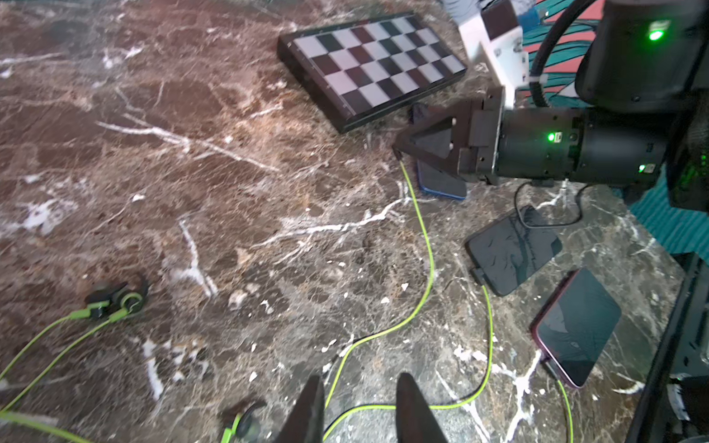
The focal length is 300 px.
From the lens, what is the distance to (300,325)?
26.7 centimetres

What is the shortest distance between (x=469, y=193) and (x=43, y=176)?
0.44 metres

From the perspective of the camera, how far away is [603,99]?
200mm

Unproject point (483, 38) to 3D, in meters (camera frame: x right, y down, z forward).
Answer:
(0.113, -0.151, 0.263)

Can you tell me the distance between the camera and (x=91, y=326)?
0.725ft

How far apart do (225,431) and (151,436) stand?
4.6 centimetres

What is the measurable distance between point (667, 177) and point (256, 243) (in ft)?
1.06

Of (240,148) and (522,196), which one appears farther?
(522,196)

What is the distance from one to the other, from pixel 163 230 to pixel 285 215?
0.10 meters

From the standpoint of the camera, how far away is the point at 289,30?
441 millimetres

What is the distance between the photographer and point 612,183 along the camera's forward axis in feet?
0.75

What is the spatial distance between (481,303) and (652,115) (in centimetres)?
21.4

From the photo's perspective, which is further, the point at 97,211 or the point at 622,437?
the point at 622,437

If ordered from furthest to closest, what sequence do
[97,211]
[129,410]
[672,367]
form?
[672,367] → [97,211] → [129,410]

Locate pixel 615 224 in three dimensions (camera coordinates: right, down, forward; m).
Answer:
(0.429, 0.004, 0.492)

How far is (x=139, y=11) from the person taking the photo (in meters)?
0.36

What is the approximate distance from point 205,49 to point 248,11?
106 mm

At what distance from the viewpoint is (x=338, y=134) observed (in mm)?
382

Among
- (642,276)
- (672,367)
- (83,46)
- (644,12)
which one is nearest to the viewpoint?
(644,12)

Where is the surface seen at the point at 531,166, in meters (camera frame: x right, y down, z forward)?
(0.144, -0.042, 0.244)

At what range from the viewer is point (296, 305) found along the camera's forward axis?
0.27 meters

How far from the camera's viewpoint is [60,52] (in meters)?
0.31

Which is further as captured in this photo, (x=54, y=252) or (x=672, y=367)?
(x=672, y=367)
